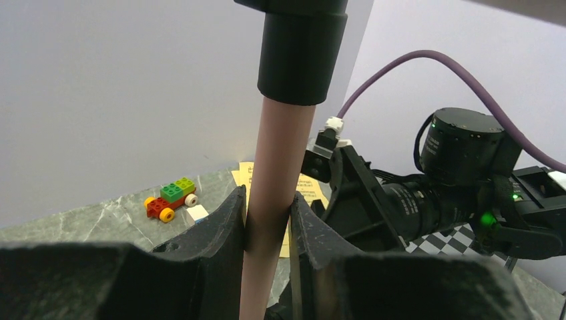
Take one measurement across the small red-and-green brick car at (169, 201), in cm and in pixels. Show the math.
Physical size ≈ 10.7 cm
Endpoints: (148, 216), (194, 186)
Size in the image = √((194 − 148)² + (216 − 186)²) = 55 px
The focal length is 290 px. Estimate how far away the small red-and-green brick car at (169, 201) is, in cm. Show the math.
Distance from the camera = focal length × physical size / size in the image = 290 × 10.7 / 55 = 56.4 cm
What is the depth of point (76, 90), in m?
0.472
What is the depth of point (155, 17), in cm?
48.9
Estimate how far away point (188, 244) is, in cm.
7.9
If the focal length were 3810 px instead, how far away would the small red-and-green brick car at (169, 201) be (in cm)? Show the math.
Distance from the camera = focal length × physical size / size in the image = 3810 × 10.7 / 55 = 741.2 cm
